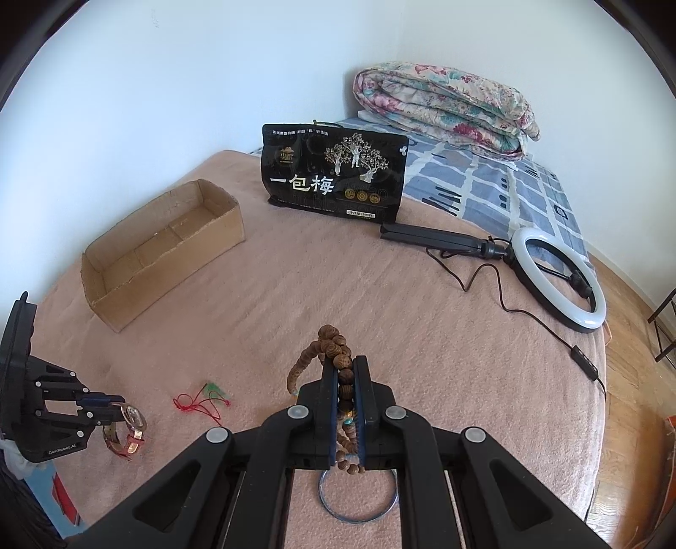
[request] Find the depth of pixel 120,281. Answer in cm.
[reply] 30cm
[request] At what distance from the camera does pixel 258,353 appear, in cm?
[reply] 26cm
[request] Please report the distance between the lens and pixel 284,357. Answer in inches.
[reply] 10in
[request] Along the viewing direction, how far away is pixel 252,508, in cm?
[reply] 4cm
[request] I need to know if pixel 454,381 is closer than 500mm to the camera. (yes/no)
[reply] yes
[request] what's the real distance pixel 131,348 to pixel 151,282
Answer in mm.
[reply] 91mm
